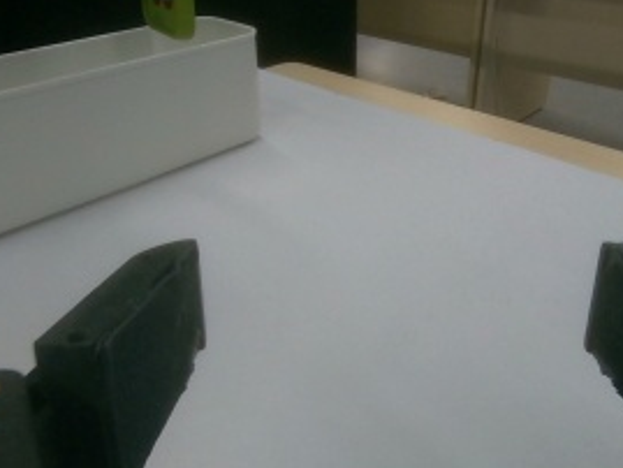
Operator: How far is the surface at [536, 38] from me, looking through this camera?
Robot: 160.8 cm
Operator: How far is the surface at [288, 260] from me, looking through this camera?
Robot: 31.9 cm
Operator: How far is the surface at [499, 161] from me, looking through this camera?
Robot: 40.9 cm
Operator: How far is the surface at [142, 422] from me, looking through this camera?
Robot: 7.3 cm
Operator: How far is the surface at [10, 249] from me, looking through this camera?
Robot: 35.1 cm
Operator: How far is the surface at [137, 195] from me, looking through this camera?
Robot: 39.9 cm
